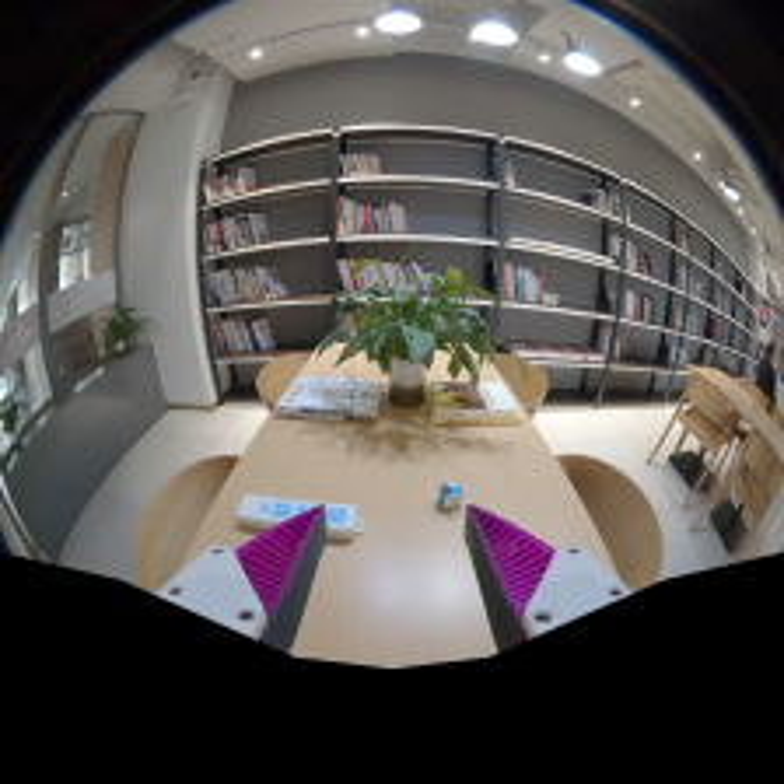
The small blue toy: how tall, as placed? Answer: 1.8 inches
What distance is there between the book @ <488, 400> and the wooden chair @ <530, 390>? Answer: 17.9 inches
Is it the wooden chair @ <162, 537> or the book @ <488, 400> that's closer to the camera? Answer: the wooden chair
